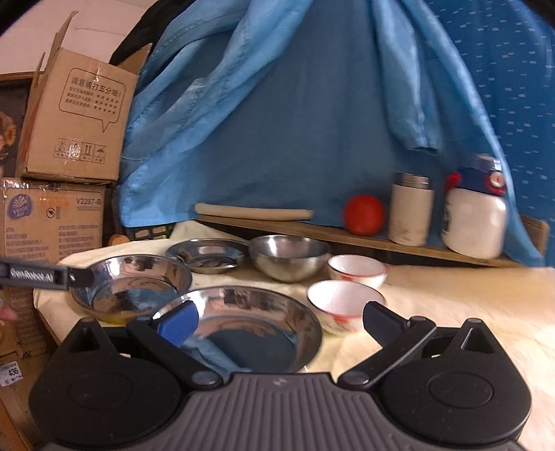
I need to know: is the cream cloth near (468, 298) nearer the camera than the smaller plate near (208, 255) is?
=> yes
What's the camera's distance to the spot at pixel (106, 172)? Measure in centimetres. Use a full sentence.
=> The depth of the spot at pixel (106, 172) is 33.1 centimetres.
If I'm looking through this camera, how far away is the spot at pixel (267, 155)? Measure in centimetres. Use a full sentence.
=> Seen from the camera, the spot at pixel (267, 155) lies at a depth of 48.6 centimetres.
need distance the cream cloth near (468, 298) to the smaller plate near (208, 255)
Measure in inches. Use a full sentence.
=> The real-world distance between the cream cloth near (468, 298) and the smaller plate near (208, 255) is approximately 17.7 inches.
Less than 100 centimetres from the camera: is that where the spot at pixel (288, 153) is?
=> yes
